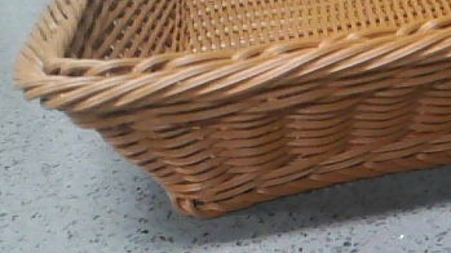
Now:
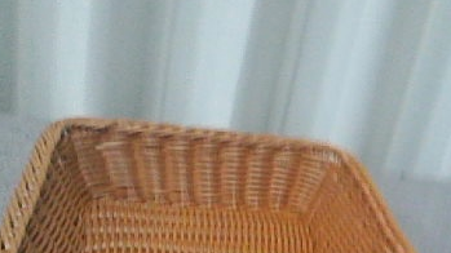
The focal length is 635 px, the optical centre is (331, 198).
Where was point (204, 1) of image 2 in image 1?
out of view
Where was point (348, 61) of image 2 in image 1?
out of view
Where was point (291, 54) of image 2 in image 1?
out of view
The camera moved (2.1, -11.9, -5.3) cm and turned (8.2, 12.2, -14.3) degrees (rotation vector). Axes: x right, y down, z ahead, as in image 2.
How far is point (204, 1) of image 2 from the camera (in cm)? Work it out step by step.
Same point in image 1: out of view, so can't triangulate
Depth ≈ 63.6 cm
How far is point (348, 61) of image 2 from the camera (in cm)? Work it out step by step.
Same point in image 1: out of view, so can't triangulate
Depth ≈ 68.4 cm
